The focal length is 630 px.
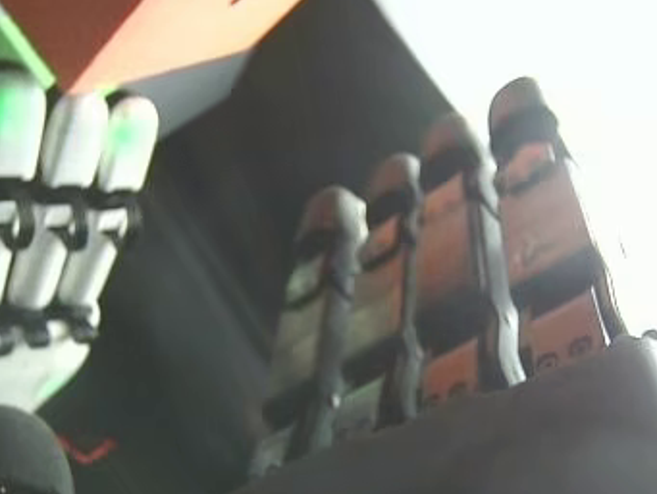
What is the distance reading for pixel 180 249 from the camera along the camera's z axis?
3.108 ft

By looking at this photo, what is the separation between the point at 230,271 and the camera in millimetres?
967

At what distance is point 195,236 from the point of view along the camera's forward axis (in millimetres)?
956

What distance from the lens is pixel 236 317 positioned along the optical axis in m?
0.960

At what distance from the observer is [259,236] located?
0.985 m
